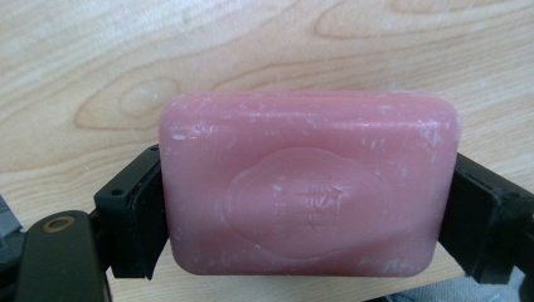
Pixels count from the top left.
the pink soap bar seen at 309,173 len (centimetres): 7.2
